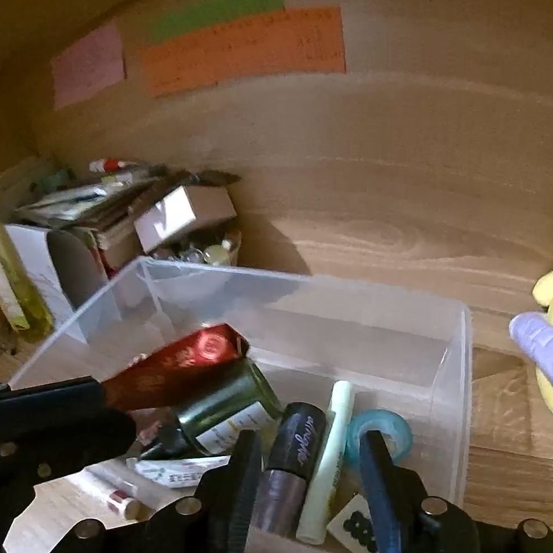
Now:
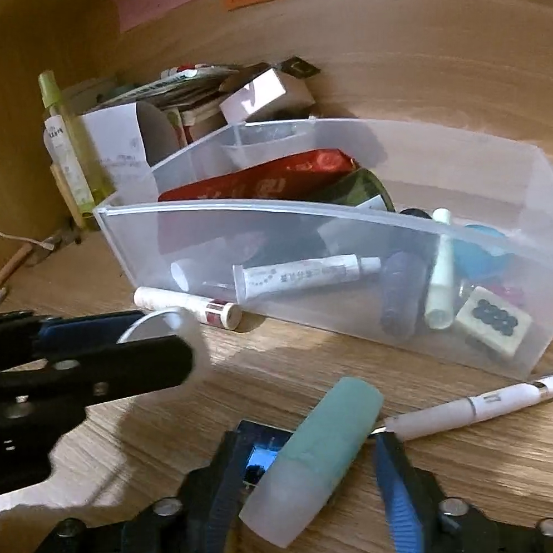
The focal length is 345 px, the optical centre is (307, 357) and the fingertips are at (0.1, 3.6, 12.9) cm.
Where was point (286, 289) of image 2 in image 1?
[175, 487]
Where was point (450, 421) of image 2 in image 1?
out of view
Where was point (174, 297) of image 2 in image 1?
[83, 478]
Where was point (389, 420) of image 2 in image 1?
out of view
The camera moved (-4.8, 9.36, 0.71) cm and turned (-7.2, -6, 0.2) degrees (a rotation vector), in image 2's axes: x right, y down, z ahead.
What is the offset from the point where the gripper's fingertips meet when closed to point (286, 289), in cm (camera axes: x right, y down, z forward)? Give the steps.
Match in image 1: (175, 487)
Lens distortion: too large to triangulate
Estimated depth ≈ 16.8 cm
Right of the camera = (x - centre x) * depth / focal length = (286 - 307) * 16.8 / 345 = -1.0 cm
Down from the camera = (y - centre y) * depth / focal length = (289 - 357) * 16.8 / 345 = -3.3 cm
From the fingertips = (right, down, depth) - fingertips = (-1.0, -3.3, 16.8) - (0.1, 3.6, 12.9) = (-1.1, -6.9, 3.9) cm
If I closed now, would that point be between the fingertips? no
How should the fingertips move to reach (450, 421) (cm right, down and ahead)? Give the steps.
Match in image 1: out of view, so can't triangulate
Estimated depth ≈ 13.2 cm
Right of the camera ≈ 5.9 cm
Down from the camera ≈ 2.7 cm
From the fingertips = (right, down, depth) - fingertips = (5.9, 2.7, 13.2) - (0.1, 3.6, 12.9) = (5.8, -0.9, 0.3) cm
If I closed now, would that point be between the fingertips? no
